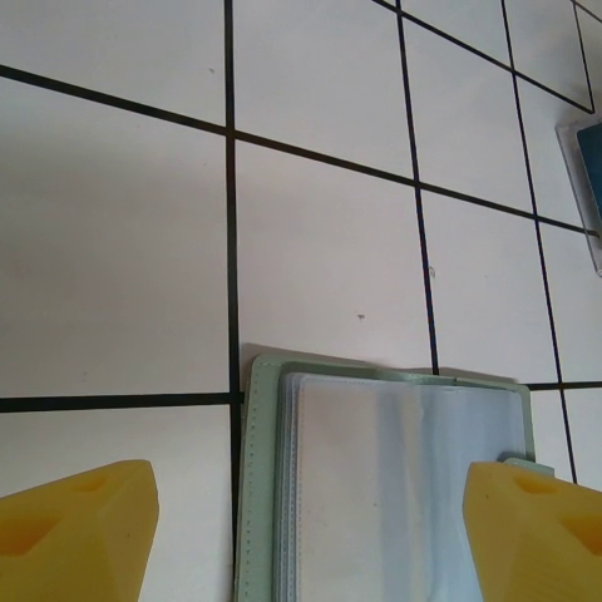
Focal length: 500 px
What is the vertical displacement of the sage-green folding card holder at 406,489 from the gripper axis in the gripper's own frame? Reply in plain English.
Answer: Looks like 8.0 cm down.
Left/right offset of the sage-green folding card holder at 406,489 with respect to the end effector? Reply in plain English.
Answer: That's 3.9 cm to the right.
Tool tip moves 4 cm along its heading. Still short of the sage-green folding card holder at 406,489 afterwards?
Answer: yes
